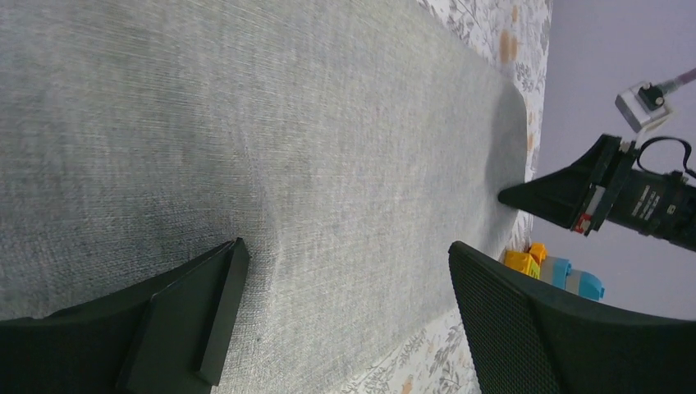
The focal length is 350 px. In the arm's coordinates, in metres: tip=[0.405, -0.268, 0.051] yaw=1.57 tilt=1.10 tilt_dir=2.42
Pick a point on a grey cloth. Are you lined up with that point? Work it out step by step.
Grey cloth: at (298, 125)
Where the gripper would land if it went straight down: (283, 232)
Error right in the picture ≈ 0.010 m
Error up in the picture ≈ 0.052 m
Picture right, in the arm's axes = (cos(yaw), sin(yaw)) = (cos(1.57), sin(1.57)) = (0.001, 1.000)
Picture up, in the arm's axes = (-sin(yaw), cos(yaw)) = (-1.000, 0.001)
Move = error right · picture right + error up · picture up = 0.010 · (0.001, 1.000) + 0.052 · (-1.000, 0.001) = (-0.052, 0.010) m
Target = tip + move = (0.405, -0.268) + (-0.052, 0.010) = (0.353, -0.258) m
Distance to move = √((-0.052)² + 0.010²) = 0.053 m
Lined up (within 0.02 m)? 0.053 ≥ 0.02, so no
